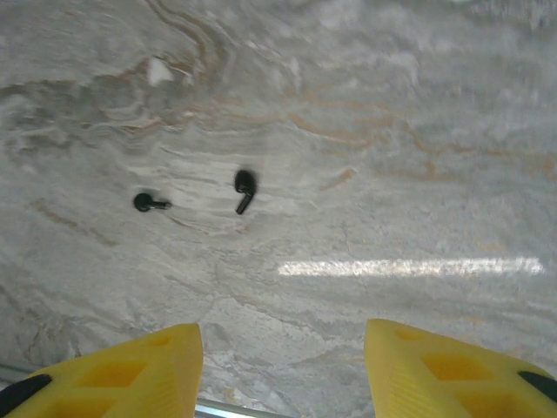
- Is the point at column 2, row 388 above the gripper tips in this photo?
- No.
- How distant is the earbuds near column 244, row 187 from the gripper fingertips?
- Around 146 millimeters.
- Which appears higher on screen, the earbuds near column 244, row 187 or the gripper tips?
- The earbuds near column 244, row 187.
